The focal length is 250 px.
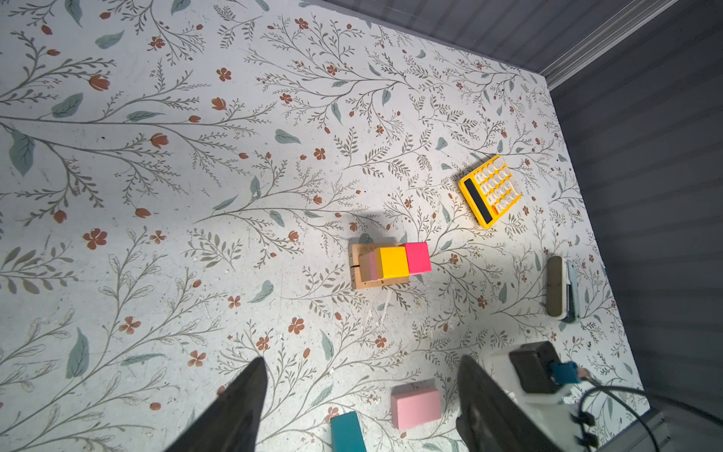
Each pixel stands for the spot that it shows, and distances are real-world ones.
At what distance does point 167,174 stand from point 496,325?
469 mm

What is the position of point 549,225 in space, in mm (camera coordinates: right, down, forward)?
(370, -2, 501)

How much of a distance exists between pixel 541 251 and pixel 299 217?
0.45 m

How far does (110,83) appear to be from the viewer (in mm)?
260

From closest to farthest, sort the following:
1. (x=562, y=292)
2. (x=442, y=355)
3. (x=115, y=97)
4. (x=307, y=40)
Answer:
(x=115, y=97) < (x=442, y=355) < (x=307, y=40) < (x=562, y=292)

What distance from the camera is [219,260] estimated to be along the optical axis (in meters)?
0.26

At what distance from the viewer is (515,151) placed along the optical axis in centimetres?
51.4

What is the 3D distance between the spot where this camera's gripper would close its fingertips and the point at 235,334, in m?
0.21

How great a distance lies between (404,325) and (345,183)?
191mm

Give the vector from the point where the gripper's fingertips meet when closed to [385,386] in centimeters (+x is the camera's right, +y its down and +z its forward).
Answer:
(2.9, 12.7, 20.8)

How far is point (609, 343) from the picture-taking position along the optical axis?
1.608ft

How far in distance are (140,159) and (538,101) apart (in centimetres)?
75.0

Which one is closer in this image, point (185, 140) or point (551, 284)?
point (185, 140)

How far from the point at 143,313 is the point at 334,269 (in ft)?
0.61

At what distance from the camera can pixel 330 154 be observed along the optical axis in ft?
1.13

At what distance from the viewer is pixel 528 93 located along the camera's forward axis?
0.58 meters

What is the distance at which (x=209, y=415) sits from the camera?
0.220 ft

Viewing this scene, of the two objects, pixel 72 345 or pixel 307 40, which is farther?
pixel 307 40

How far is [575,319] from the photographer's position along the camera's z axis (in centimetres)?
42.5

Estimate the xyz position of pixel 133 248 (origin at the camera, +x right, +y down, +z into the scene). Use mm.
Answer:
(-215, 19, 237)

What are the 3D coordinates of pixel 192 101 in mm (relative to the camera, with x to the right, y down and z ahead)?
(-193, -133, 288)

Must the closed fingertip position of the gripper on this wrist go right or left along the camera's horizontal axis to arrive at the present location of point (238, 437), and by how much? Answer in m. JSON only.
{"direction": "left", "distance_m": 0.036}

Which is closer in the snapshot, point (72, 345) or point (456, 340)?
point (72, 345)

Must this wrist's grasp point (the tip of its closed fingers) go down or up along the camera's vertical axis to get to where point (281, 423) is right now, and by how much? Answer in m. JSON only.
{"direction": "down", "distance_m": 0.133}

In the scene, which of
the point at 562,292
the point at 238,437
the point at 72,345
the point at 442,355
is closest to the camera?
the point at 238,437

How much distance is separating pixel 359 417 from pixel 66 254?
1.032 ft

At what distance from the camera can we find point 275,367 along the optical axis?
0.26m
